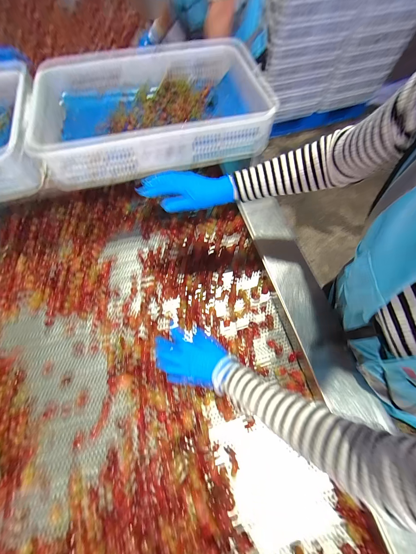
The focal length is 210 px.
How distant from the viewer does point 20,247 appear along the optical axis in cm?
68.4

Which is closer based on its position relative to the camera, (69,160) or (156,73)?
(69,160)

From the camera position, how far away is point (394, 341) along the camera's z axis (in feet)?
0.811

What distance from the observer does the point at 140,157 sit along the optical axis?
0.542m

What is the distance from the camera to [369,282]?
26.6cm

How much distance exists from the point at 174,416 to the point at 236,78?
3.289ft

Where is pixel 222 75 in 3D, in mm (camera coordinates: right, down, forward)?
(49, -680, 721)

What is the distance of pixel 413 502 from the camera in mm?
201

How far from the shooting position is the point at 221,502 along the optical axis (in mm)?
429

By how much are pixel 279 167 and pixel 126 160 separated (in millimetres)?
370

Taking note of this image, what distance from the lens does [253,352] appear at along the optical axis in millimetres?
554

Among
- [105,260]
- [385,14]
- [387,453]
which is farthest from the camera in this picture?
[385,14]

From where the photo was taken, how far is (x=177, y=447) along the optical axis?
0.458 m

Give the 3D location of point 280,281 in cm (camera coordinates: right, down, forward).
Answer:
(19.6, 1.1, 57.6)

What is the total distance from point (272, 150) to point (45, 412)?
2606mm

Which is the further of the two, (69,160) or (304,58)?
(304,58)

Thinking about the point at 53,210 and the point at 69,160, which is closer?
the point at 69,160

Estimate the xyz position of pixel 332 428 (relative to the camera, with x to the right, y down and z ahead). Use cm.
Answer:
(16.9, 20.5, 29.0)

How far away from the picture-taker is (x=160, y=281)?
0.633 metres

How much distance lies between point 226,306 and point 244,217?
27.3cm

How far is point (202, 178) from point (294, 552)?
0.770 meters

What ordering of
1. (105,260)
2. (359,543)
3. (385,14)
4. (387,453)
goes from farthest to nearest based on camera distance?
(385,14) → (105,260) → (359,543) → (387,453)

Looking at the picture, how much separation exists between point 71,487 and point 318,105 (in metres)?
3.068
